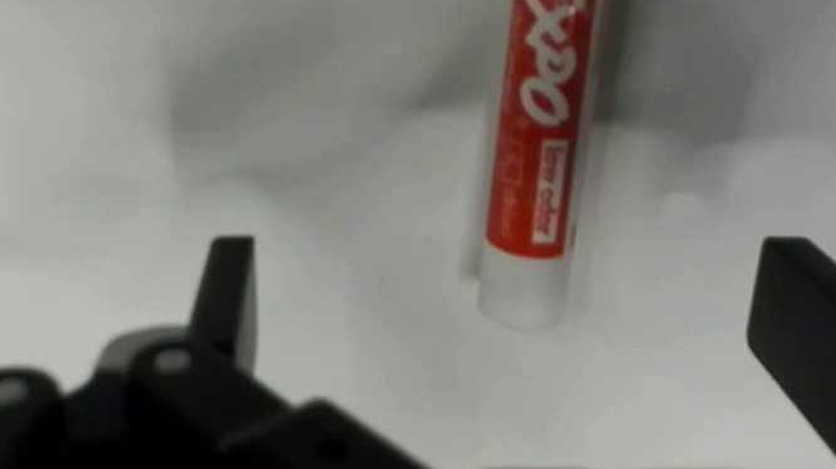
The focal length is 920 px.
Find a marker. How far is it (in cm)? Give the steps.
Position in the image: (542, 219)
Edge pixels: (511, 10), (603, 22)
Size in pixels = √((603 - 511)² + (22 - 10)²) = 93 px
True size ≈ 1.7 cm
Depth = focal length × true size / size in pixels = 920 × 1.7 / 93 = 16.8 cm
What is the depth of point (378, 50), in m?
0.19
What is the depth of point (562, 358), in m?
0.21
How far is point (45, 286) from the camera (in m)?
0.21
